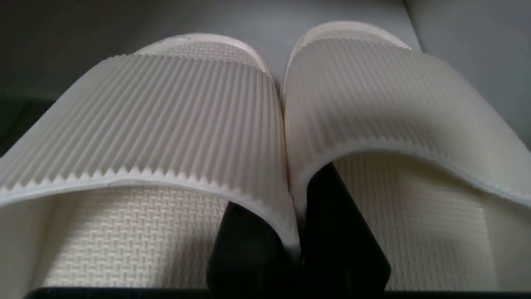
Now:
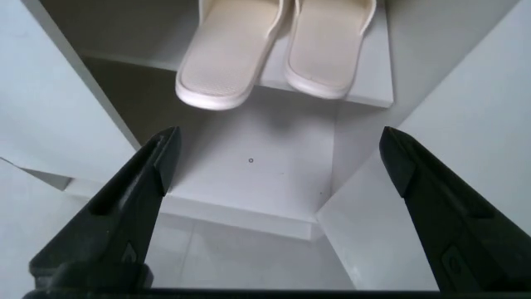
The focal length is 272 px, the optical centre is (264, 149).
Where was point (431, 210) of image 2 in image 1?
on the gripper
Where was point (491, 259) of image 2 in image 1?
on the gripper
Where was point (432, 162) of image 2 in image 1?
on the gripper
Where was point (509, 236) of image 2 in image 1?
on the gripper
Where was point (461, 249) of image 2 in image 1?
on the gripper
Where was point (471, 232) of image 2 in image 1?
on the gripper
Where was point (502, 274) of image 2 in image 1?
on the gripper
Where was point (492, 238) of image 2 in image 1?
on the gripper
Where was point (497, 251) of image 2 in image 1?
on the gripper
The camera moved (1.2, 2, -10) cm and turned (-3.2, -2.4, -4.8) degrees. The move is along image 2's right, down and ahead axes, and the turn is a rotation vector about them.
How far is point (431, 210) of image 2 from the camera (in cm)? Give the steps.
In image 1: it moves with the camera, so can't triangulate
Depth ≈ 9.0 cm
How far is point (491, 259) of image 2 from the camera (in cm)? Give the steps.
In image 1: it moves with the camera, so can't triangulate
Depth ≈ 6.7 cm
